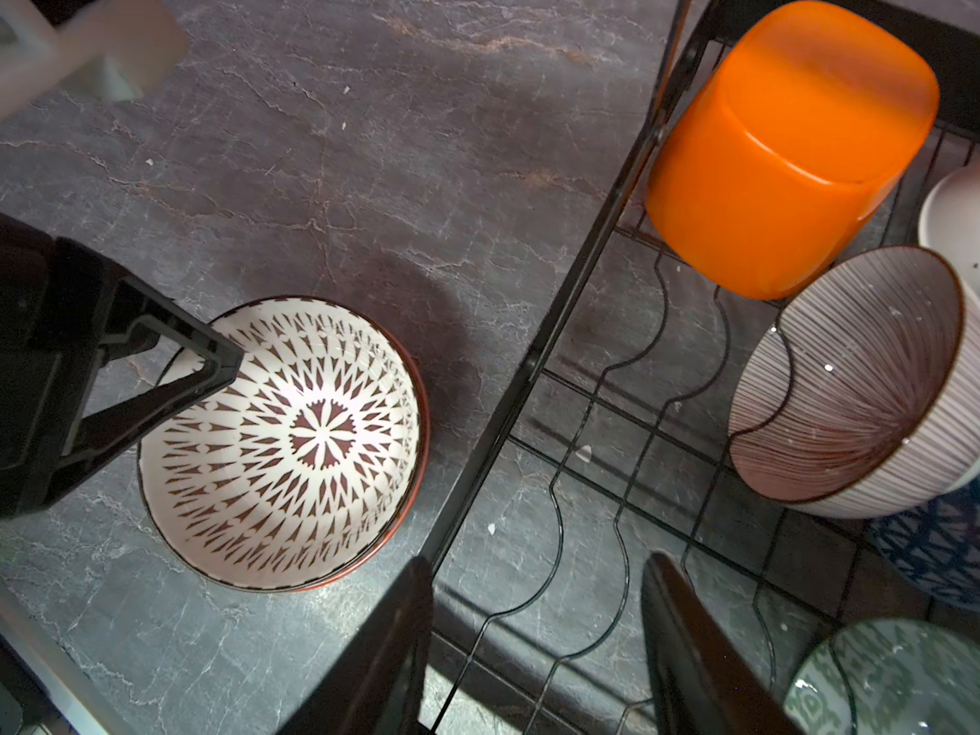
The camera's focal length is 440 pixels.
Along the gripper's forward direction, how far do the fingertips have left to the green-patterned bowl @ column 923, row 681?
approximately 4.3 cm

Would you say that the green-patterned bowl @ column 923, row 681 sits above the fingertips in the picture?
no

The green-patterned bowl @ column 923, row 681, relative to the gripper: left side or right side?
right

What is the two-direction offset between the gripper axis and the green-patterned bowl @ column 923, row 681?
right 16.4 cm, down 11.6 cm

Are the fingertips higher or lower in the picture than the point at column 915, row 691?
higher

